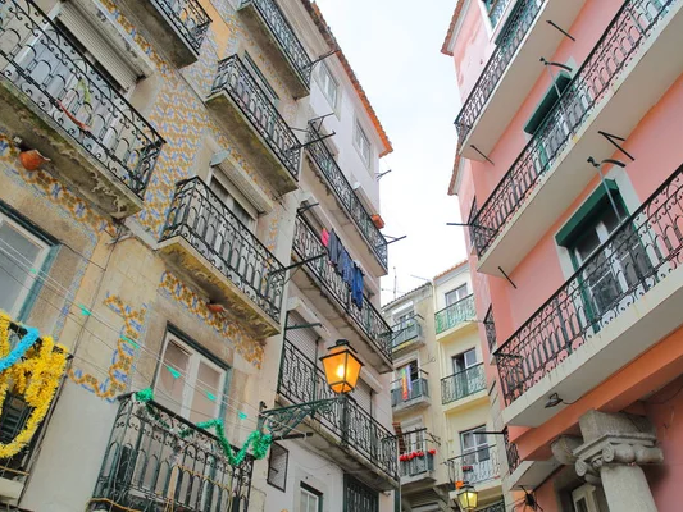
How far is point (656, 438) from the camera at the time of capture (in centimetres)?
750

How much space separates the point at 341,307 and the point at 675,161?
6978 mm

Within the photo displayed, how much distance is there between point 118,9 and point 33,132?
349 cm

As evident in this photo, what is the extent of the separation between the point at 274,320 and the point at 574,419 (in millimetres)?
4618

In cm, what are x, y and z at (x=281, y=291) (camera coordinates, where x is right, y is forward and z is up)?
(-105, 1030, -62)

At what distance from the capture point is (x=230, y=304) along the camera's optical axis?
8.67m

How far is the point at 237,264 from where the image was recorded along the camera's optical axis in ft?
30.0

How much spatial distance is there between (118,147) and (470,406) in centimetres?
1683

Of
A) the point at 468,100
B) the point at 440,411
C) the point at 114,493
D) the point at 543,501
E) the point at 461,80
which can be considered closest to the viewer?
the point at 114,493

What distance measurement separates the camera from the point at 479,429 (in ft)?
67.7

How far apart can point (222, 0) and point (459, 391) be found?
616 inches

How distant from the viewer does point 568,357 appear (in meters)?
7.81

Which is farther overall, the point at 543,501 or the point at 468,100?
the point at 468,100

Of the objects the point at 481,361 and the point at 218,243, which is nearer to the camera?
the point at 218,243

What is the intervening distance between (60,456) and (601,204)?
8098mm

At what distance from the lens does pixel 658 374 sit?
6.99 m

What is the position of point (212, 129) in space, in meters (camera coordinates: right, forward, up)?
(-2.23, 10.13, 2.17)

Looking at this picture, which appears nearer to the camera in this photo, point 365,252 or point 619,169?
point 619,169

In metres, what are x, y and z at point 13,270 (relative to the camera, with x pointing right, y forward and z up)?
(-3.29, 5.92, -0.15)

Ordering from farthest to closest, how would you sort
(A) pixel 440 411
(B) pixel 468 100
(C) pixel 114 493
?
(A) pixel 440 411
(B) pixel 468 100
(C) pixel 114 493

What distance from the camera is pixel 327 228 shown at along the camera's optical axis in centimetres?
1422

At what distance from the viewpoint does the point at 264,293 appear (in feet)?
31.4

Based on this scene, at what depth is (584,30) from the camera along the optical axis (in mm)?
10716
